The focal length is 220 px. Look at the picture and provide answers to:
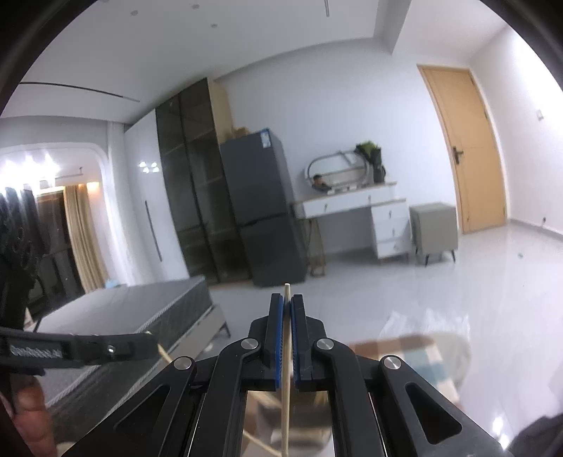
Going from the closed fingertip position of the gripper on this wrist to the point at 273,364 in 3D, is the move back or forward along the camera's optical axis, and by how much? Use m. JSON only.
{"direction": "back", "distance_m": 0.057}

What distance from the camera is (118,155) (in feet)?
6.65

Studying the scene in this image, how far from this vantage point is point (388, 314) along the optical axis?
3.795ft

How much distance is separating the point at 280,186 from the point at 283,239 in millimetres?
455

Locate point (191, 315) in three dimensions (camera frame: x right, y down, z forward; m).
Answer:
(-0.512, 0.377, 1.034)

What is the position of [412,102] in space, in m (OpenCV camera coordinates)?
(1.398, -1.591, 1.734)

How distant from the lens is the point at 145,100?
69.14 inches

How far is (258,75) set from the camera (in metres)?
2.00

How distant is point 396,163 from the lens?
196.2cm

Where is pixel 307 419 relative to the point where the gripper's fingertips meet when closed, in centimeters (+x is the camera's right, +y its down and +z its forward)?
(2.8, 21.3, 10.4)

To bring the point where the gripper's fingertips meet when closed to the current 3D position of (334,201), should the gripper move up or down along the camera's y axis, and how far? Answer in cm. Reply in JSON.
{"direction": "up", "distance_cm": 39.5}

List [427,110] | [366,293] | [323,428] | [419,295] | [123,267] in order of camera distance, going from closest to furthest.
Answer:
[323,428]
[419,295]
[366,293]
[427,110]
[123,267]

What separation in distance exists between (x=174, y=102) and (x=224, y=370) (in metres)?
2.75

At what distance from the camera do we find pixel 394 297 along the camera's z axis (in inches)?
51.53

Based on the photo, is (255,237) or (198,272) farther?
(198,272)

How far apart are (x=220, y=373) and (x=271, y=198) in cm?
178.7

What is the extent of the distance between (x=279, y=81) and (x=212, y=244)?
78.54 inches

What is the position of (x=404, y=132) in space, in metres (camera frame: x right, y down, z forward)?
(1.251, -1.203, 1.856)

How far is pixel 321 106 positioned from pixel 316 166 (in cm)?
70.0

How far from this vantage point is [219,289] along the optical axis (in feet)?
7.26

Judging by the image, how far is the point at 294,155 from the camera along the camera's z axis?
2175 millimetres

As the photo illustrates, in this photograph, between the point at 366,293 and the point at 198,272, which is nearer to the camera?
the point at 366,293

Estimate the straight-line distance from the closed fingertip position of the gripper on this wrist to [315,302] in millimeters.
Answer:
1481

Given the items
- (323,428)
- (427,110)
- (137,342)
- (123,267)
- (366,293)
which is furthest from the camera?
(123,267)

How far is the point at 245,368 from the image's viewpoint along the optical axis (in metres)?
0.07

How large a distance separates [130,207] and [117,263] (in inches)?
32.78

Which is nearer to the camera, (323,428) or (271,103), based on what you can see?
(323,428)
